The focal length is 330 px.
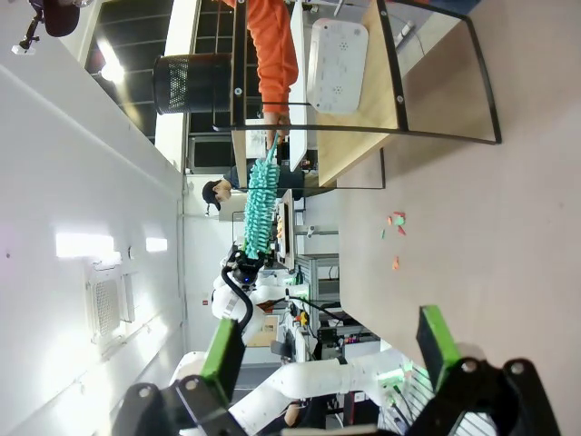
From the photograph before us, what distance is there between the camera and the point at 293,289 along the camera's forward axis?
3.190 metres

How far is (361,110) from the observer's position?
0.449 metres

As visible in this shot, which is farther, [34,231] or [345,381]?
[34,231]

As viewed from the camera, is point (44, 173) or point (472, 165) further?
point (44, 173)

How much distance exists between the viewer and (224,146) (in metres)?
6.526

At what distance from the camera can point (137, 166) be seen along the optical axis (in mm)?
4193

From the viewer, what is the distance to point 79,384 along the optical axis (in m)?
2.256

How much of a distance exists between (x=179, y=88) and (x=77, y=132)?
2846mm

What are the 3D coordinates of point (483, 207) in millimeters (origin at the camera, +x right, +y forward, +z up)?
(286, 418, 29)

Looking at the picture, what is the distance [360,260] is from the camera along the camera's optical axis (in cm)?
100.6

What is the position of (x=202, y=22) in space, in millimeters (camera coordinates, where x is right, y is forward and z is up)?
(-1555, 5304, 3883)

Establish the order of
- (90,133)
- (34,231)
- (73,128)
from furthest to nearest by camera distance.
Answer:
(90,133), (73,128), (34,231)

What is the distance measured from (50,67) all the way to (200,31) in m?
4.196

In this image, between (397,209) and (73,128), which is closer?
(397,209)

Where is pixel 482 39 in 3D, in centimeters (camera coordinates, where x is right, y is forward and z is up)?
(28.7, 36.4, 27.3)

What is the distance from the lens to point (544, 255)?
0.295m

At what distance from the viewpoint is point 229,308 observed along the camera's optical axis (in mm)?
994

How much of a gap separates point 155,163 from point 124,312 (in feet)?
8.272

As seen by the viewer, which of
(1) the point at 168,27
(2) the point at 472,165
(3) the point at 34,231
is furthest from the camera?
(1) the point at 168,27

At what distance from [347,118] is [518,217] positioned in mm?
308

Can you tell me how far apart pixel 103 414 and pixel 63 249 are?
66.58 inches

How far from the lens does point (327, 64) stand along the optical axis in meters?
0.416

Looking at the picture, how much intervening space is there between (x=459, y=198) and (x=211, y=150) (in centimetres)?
645.2
